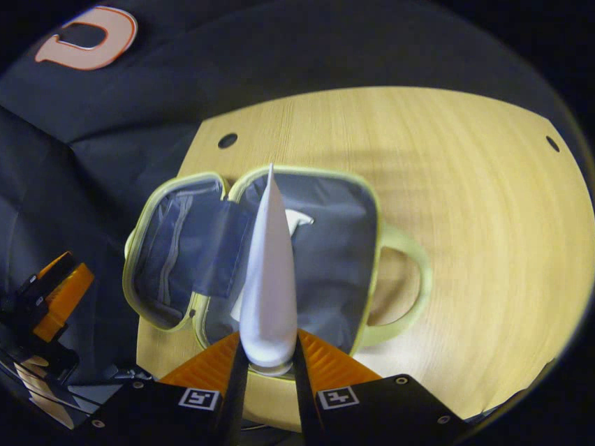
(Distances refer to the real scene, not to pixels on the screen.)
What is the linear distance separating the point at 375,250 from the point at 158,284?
1.234ft

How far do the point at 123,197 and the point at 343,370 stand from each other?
2.865 feet

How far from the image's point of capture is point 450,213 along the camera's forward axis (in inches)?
11.62

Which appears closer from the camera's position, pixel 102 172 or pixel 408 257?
pixel 408 257

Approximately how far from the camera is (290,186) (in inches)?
13.67

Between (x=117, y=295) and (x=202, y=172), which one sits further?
(x=117, y=295)

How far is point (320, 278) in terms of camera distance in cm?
30.2

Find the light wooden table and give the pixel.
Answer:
(466, 209)

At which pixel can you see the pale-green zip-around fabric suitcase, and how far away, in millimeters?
(338,266), 299 millimeters

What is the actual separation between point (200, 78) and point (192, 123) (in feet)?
0.615

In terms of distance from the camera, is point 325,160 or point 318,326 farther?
point 325,160

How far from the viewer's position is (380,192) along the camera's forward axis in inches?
13.57

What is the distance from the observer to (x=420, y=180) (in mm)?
329

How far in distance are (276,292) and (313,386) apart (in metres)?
0.056

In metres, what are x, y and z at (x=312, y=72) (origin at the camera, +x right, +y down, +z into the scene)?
(0.048, -0.365, 0.379)

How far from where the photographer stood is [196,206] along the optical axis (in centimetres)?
38.7

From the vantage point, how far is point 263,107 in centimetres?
50.5

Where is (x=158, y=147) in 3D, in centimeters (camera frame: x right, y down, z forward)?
(-39.5, -26.2, 53.4)

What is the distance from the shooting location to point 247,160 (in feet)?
1.523
